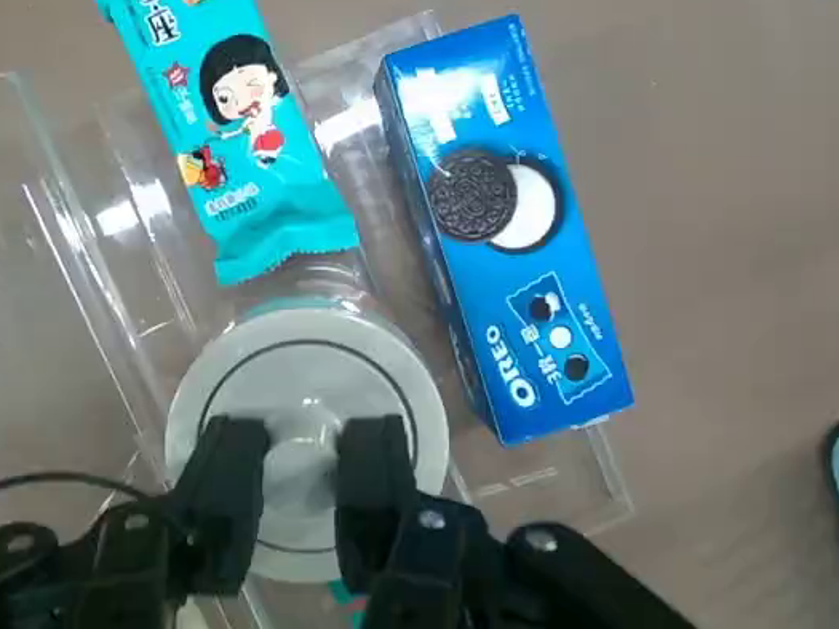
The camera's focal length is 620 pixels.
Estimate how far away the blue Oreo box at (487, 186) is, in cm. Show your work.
Physical size ≈ 17.5 cm
Endpoints: (440, 38), (564, 428)
Size in pixels = sqrt((564 - 440)^2 + (428 - 38)^2) = 409 px
Distance from the camera = focal length * physical size / size in pixels = 620 * 17.5 / 409 = 26.5 cm
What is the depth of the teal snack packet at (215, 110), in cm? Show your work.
Physical size ≈ 4.6 cm
Endpoints: (163, 132), (286, 82)
Size in pixels = sqrt((286 - 163)^2 + (132 - 82)^2) = 133 px
Distance from the camera = focal length * physical size / size in pixels = 620 * 4.6 / 133 = 21.4 cm
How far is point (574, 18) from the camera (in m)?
0.344
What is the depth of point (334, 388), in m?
0.164
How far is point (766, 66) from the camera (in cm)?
35.1
